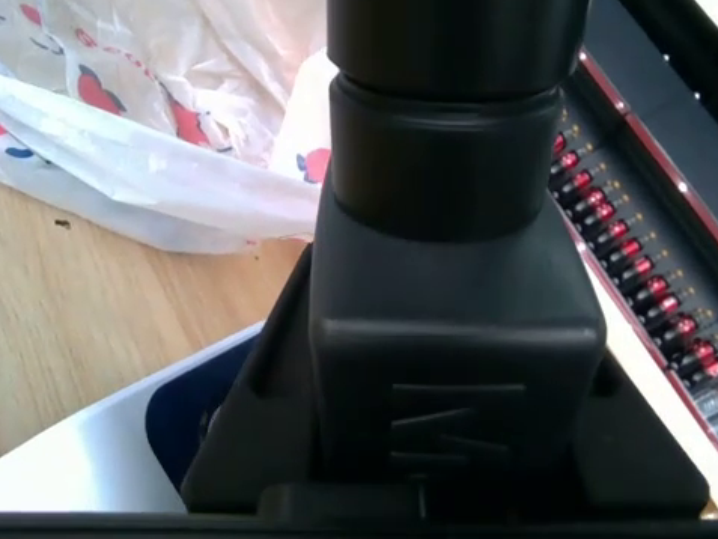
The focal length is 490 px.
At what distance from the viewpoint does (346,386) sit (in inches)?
2.40

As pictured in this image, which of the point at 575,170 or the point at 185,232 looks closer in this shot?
the point at 185,232

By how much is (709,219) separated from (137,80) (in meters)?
2.052

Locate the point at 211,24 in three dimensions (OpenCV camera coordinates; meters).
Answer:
(-0.120, -0.199, 0.404)

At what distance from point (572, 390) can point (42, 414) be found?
0.152 meters

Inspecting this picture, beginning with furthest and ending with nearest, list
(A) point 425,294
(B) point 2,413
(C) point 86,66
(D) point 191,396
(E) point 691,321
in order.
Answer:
(E) point 691,321, (C) point 86,66, (B) point 2,413, (D) point 191,396, (A) point 425,294

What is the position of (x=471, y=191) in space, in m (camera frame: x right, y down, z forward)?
(0.015, -0.010, 0.064)

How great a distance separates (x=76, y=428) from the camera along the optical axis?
9.4 centimetres

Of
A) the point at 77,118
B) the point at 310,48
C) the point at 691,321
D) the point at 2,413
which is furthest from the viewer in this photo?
the point at 691,321

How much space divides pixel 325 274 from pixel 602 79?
2270 mm

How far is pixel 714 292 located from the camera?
1.797 m

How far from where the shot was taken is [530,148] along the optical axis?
6.4cm

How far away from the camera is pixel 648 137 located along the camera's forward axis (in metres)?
1.862

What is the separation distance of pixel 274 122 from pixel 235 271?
0.176 metres

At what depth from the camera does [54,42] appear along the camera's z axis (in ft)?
0.889

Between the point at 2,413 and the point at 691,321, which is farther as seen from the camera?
the point at 691,321

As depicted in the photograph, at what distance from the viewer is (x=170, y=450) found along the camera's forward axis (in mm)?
106

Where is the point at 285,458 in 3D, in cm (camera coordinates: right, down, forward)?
(-1.0, 2.7, 7.0)

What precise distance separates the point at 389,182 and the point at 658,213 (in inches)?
85.45

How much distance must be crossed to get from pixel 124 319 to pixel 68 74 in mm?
151

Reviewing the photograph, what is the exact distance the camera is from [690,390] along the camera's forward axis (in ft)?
5.754

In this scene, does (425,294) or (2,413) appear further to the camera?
(2,413)

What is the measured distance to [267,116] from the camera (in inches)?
16.64
